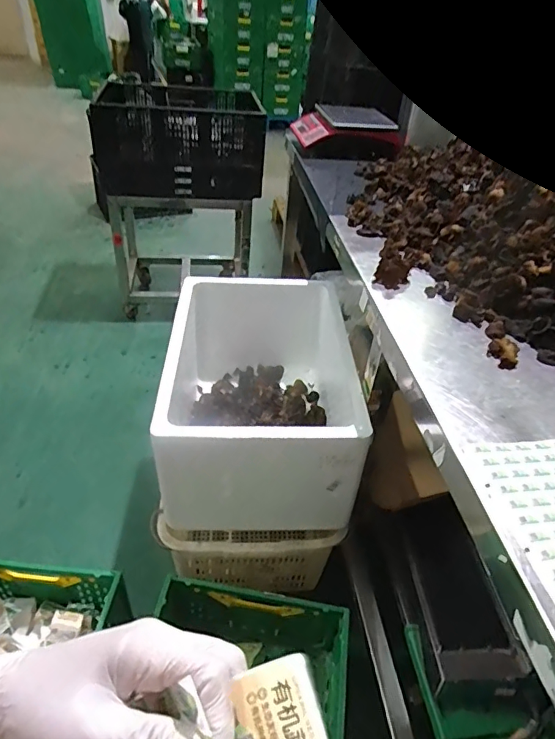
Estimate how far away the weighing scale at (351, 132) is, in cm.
159.0
